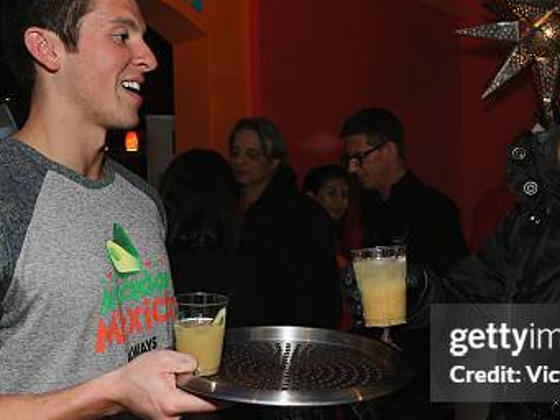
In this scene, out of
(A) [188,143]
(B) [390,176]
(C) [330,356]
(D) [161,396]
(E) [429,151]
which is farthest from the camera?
(E) [429,151]

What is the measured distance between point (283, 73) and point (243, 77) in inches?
12.4

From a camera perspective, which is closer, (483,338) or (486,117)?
(483,338)

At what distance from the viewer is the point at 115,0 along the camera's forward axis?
158cm

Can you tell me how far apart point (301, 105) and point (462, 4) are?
8.78 feet

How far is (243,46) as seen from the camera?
183 inches

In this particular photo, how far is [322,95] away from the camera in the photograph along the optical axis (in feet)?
17.0

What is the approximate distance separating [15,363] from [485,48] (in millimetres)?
6119

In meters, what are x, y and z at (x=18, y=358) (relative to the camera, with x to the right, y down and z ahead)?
(-0.41, 0.24, 1.30)

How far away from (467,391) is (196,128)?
245cm

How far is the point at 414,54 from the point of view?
6295 millimetres

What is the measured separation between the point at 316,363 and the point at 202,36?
10.7ft

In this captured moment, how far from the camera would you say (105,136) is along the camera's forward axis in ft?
5.20

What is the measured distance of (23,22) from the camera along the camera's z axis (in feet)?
5.06

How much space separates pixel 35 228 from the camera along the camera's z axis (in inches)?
52.5

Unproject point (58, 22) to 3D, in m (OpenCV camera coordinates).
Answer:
(-0.40, -0.34, 1.53)

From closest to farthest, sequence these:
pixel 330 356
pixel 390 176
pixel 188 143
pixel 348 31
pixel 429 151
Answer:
pixel 330 356, pixel 390 176, pixel 188 143, pixel 348 31, pixel 429 151

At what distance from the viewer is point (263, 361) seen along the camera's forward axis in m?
1.51

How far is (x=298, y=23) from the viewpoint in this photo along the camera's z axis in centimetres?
496

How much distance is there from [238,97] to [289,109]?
411mm

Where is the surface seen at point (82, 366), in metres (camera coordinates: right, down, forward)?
(-0.32, 0.26, 1.34)

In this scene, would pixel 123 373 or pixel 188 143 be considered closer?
pixel 123 373

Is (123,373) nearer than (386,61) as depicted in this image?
Yes
